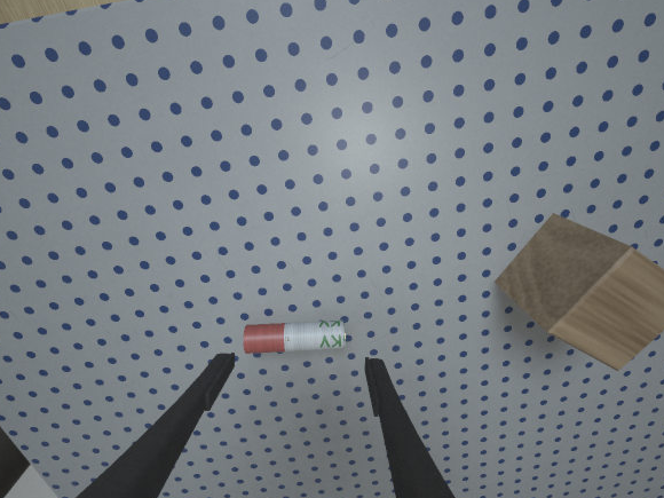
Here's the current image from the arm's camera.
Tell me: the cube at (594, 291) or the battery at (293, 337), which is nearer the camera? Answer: the cube
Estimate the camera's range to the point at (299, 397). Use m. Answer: roughly 0.251 metres
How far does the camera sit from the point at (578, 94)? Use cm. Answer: roughly 17.4 centimetres
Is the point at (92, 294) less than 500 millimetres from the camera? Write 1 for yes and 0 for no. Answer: 1
